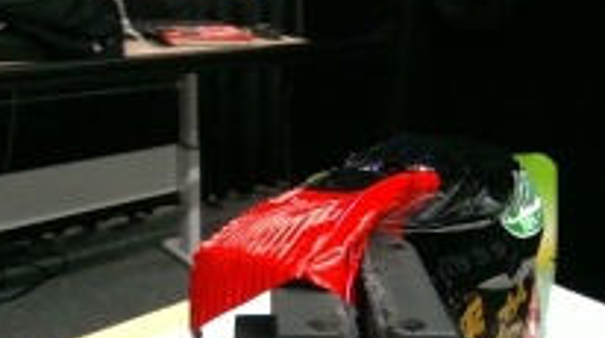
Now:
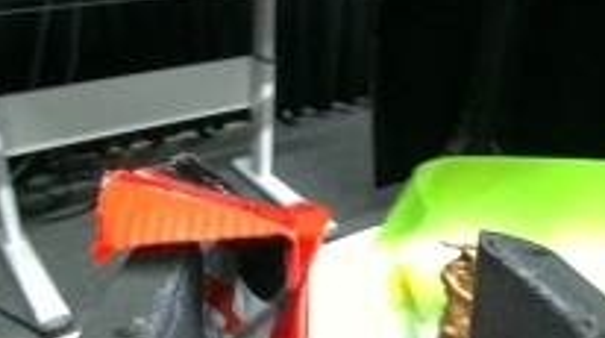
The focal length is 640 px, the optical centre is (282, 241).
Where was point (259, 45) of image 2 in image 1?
[185, 134]
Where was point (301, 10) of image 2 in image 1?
[221, 103]
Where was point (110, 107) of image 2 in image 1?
[47, 193]
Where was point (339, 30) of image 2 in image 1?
[257, 120]
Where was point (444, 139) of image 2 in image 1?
hidden
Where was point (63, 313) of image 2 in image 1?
out of view
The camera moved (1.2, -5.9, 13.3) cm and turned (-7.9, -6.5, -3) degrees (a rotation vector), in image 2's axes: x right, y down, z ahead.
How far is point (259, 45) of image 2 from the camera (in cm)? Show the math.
Match in image 1: (185, 134)
Lens distortion: small
With the camera's turn undone = (185, 134) rotated by (7.9, 6.5, 3) degrees = (265, 39)
Parallax in x = 265 - 259 = 6 px, too small to triangulate
Estimated depth ≈ 170.8 cm
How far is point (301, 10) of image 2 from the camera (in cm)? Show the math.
Match in image 1: (221, 103)
Lens distortion: small
With the camera's turn undone = (221, 103) rotated by (7.9, 6.5, 3) degrees = (303, 7)
Parallax in y = 7 - 10 = -3 px, too small to triangulate
Estimated depth ≈ 220.8 cm
